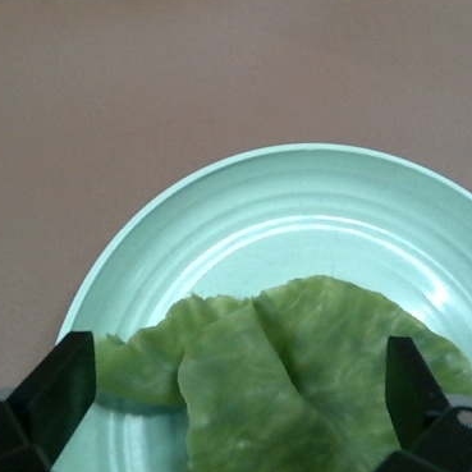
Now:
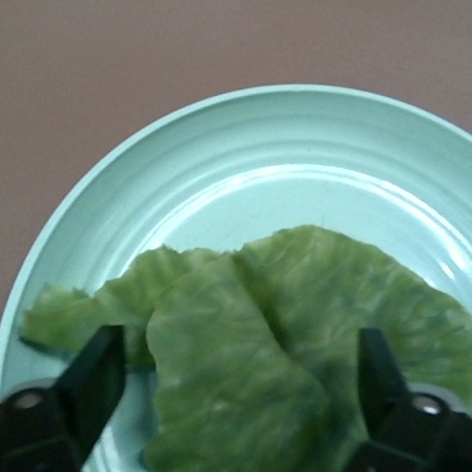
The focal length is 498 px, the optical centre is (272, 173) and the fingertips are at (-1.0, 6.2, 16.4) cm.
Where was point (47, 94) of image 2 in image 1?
[81, 146]
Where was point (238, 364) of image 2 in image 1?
[259, 407]
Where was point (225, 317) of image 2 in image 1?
[248, 362]
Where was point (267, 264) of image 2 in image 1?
[283, 310]
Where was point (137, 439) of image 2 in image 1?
out of view
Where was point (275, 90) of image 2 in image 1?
[292, 148]
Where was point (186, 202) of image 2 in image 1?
[209, 251]
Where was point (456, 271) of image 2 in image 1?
[454, 317]
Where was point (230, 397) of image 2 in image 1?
[252, 436]
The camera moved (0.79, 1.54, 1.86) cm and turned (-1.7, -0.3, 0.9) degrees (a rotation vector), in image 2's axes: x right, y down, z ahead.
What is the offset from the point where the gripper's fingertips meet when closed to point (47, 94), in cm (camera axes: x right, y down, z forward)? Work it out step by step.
Same point in image 1: (81, 146)
Lens distortion: small
Without the rotation = (81, 146) rotated by (1.7, 0.3, -0.9) degrees = (83, 134)
Shift in y = 134 - 94 = 40 px
Pixels from centre = 134 - 173 = -39 px
Depth = (focal length × move down - pixels from centre × move ahead) / shift = (498 × 1.54 - (-39) × 1.86) / 40 = (766.92 - (-72.54)) / 40 = 839.46 / 40 = 21.0 cm
Right of the camera = (x - centre x) × depth / focal length = (47 - 272) × 21.0 / 498 = -9.5 cm
Down from the camera = (y - centre y) × depth / focal length = (94 - 173) × 21.0 / 498 = -3.3 cm
From the fingertips = (right, down, depth) - fingertips = (-9.5, -3.3, 21.0) - (-1.0, 6.2, 16.4) = (-8.5, -9.5, 4.6) cm
Between the fingers? no
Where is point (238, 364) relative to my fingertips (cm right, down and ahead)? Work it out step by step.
Same point in image 1: (259, 407)
Lens distortion: small
Without the rotation = (259, 407) rotated by (1.7, 0.3, -0.9) degrees = (265, 389)
Shift in x = 265 - 238 = 27 px
Pixels from centre = 265 - 272 = -7 px
Depth = (focal length × move right - pixels from centre × move ahead) / shift = (498 × 0.79 - (-7) × 1.86) / 27 = (393.42 - (-13.02)) / 27 = 406.44 / 27 = 15.1 cm
Right of the camera = (x - centre x) × depth / focal length = (238 - 272) × 15.1 / 498 = -1.0 cm
Down from the camera = (y - centre y) × depth / focal length = (364 - 173) × 15.1 / 498 = 5.8 cm
From the fingertips = (right, down, depth) - fingertips = (-1.0, 5.8, 15.1) - (-1.0, 6.2, 16.4) = (0.0, -0.4, -1.3) cm
Between the fingers? yes
